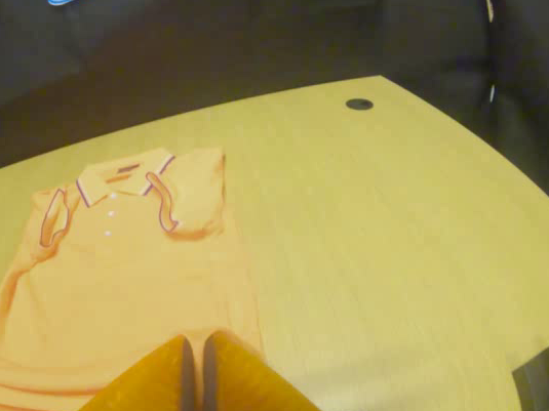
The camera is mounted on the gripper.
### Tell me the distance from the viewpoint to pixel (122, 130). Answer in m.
0.644 m

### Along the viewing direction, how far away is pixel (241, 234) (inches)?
14.9 in

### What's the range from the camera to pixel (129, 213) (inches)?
16.4 in

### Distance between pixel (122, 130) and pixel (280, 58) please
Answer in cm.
38.6 cm

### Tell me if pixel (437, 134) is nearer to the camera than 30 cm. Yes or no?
no

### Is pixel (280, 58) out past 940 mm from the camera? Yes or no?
no

